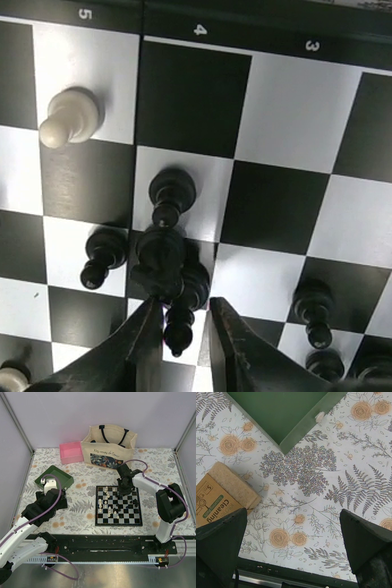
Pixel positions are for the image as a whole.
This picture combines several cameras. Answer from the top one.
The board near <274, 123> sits 2.6 inches from the gripper's fingertips.
